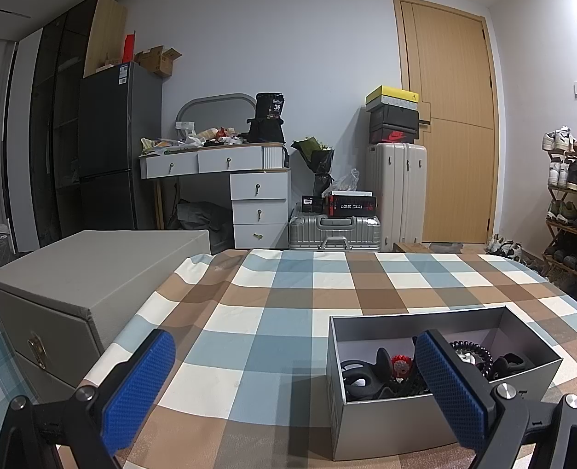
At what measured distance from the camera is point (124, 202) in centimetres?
166.1

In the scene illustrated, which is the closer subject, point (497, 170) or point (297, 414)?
point (297, 414)

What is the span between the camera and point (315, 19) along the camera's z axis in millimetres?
1724

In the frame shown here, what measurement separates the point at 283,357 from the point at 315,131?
191.4 centimetres

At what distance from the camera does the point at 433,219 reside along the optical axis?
206.3 cm

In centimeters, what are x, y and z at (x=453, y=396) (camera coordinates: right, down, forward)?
(5.2, 5.0, 6.7)

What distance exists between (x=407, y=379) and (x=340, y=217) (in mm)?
1258

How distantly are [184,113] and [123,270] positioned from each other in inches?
75.11

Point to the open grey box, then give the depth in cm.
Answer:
(410, 421), 13.0 cm

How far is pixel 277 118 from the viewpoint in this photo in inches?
62.52

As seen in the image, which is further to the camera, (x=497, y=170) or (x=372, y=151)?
(x=497, y=170)

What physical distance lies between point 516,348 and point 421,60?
231.9 cm

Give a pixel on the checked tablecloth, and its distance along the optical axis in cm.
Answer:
[275,333], 30.3 cm

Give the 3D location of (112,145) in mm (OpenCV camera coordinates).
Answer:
(-1168, -613, 1563)

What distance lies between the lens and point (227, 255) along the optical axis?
53.6 centimetres

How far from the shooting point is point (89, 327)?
0.258 meters

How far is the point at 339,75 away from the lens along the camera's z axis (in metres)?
1.834

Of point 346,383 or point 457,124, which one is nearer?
point 346,383

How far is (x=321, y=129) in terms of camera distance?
6.397ft
